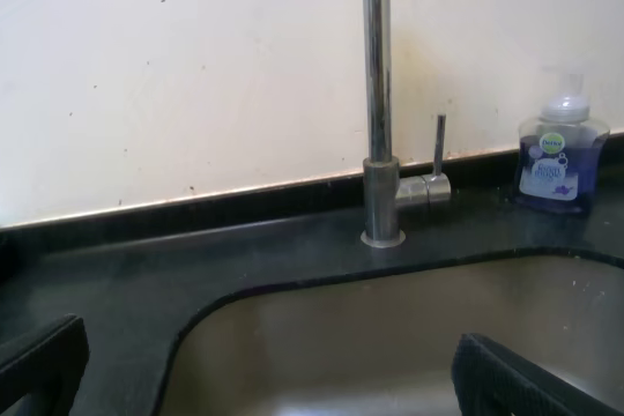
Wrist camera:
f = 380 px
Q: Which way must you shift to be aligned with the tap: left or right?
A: Right.
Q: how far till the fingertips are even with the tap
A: About 27.2 cm.
